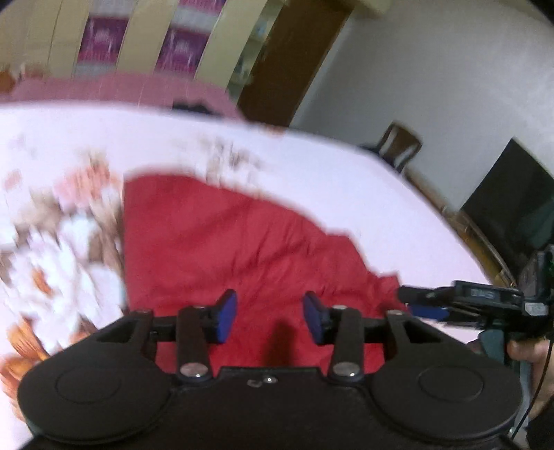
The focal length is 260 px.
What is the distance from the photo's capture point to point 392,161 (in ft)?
6.61

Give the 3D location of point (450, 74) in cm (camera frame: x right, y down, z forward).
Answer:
(149.3, -133.1, 144.7)

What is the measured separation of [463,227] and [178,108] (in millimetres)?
1758

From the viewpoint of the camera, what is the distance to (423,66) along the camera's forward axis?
65.03 inches

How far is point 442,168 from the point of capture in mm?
1662

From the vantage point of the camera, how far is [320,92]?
9.265 feet

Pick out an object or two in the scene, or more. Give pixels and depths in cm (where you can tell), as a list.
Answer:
- floral bed sheet (311, 166): 54.7 cm
- red garment (242, 242)

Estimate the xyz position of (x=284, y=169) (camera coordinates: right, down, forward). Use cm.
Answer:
(2.3, -12.2, 47.7)

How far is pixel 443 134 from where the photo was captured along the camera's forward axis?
161.7cm

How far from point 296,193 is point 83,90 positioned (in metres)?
1.44

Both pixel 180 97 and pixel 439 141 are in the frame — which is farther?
pixel 439 141

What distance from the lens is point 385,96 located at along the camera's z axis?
207.4cm

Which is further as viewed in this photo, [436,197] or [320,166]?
[436,197]

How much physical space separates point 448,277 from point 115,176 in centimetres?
63.1

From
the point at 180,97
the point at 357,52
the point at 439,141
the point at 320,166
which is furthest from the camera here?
the point at 357,52

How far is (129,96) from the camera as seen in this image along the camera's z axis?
3.522 feet

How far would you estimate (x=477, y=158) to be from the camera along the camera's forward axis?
4.526 ft

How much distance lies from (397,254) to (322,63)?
3.13 m
